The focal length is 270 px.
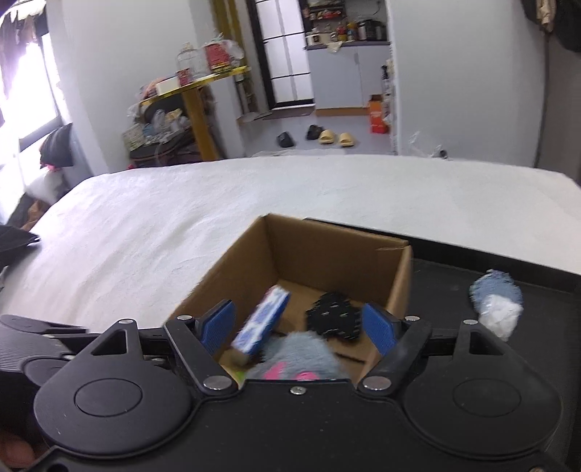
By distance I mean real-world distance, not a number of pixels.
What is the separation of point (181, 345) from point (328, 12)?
122.64 inches

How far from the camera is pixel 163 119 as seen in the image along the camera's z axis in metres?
1.332

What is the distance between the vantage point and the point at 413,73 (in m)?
1.135

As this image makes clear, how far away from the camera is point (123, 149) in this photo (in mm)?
1341

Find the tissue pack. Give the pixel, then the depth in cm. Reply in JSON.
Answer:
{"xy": [261, 322], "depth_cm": 22.8}

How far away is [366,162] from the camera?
0.592 meters

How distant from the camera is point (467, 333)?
0.074m

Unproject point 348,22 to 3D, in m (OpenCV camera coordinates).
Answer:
(0.514, -2.246, 2.089)

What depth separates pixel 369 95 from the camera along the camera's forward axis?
7.418 feet

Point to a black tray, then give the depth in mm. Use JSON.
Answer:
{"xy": [472, 275], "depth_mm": 283}

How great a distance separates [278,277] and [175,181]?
1.750 feet

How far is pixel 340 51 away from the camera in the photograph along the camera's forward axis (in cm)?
204.9

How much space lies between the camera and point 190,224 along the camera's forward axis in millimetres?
511

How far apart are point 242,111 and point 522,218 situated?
124.08 inches

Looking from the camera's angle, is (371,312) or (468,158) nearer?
(371,312)

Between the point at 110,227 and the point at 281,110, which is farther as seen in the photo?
the point at 281,110

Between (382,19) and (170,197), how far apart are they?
9.006 feet

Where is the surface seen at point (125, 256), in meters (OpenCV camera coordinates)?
(-0.346, 0.032, 0.464)

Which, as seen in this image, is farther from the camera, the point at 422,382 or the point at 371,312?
the point at 371,312
